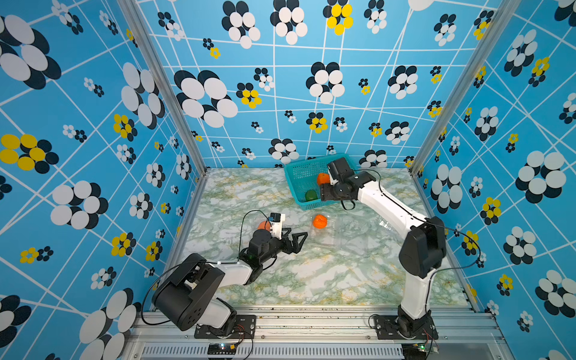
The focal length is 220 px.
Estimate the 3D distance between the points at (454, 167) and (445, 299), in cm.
54.4
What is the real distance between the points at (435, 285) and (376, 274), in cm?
22.1
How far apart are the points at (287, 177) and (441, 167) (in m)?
0.732
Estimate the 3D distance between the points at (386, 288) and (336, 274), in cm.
19.3
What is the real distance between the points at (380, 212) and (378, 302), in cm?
41.9
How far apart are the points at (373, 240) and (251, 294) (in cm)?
55.1
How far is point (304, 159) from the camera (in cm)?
122.6
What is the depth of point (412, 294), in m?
0.598
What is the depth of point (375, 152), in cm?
118.5
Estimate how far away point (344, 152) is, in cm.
119.2
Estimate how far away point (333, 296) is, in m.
0.820
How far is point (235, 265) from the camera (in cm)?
59.9
